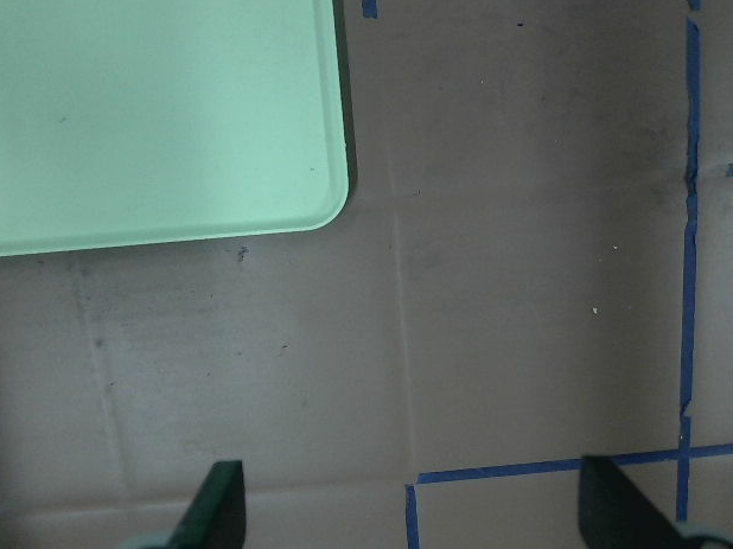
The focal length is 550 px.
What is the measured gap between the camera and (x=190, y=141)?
0.41 meters

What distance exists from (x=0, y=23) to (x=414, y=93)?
30.2 cm

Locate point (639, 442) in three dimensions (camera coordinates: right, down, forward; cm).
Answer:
(23.6, 14.6, 47.5)

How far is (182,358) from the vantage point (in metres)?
0.45

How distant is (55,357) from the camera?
44.6 cm

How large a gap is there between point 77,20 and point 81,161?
0.10 metres

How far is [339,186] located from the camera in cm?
42.0

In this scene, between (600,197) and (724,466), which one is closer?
(600,197)

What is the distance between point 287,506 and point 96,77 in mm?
378

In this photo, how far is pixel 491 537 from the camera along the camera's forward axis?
491mm

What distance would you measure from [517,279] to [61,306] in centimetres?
36.5

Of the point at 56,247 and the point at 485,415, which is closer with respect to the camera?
the point at 56,247

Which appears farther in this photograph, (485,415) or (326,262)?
(485,415)

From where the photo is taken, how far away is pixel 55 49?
15.59 inches

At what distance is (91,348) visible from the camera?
44.5 cm

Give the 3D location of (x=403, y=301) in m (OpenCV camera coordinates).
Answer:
(0.030, 0.022, 0.443)

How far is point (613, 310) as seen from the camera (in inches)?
17.67

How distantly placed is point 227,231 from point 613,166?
0.995ft

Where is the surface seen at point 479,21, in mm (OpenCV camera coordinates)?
(83, -184, 401)

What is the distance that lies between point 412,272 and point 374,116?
0.12m

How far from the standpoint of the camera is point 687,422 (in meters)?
0.47
